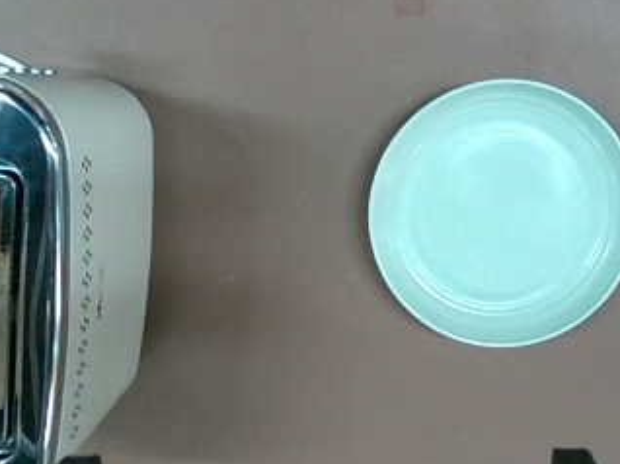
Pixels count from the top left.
Input: Tell me: the surface at (92, 195) or the surface at (139, 285), which is nearer the camera?
Output: surface at (92, 195)
Input: Locate a toaster and estimate the distance from the camera (centimeters). Answer "can't see it" if you can't see it.
Output: (98, 273), 46.6cm
